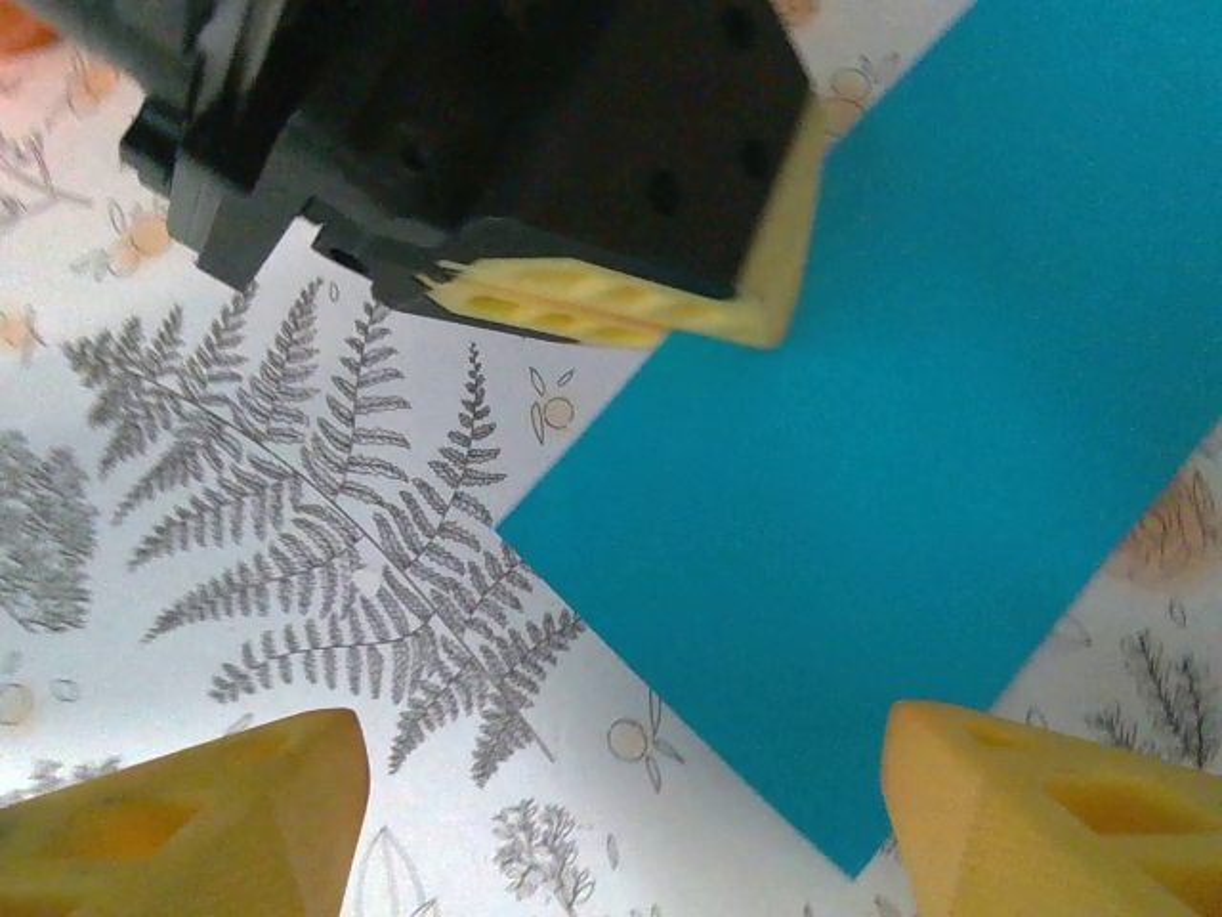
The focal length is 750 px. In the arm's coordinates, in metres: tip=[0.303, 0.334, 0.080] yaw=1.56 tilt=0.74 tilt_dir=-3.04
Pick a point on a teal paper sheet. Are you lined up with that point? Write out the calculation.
Teal paper sheet: at (825, 530)
Going straight down, the gripper lands at: (654, 718)
Offset right in the picture ≈ 0.035 m
Offset up in the picture ≈ 0.034 m
Picture right, in the arm's axes = (cos(yaw), sin(yaw)) = (cos(1.56), sin(1.56)) = (0.011, 1.000)
Picture up, in the arm's axes = (-sin(yaw), cos(yaw)) = (-1.000, 0.011)
Move = offset right × picture right + offset up × picture up = 0.035 × (0.011, 1.000) + 0.034 × (-1.000, 0.011) = (-0.034, 0.035) m
New position = tip + move = (0.303, 0.334) + (-0.034, 0.035) = (0.269, 0.369) m
Distance to move = √((-0.034)² + 0.035²) = 0.049 m
Lined up (within 0.02 m)? 0.049 ≥ 0.02, so no
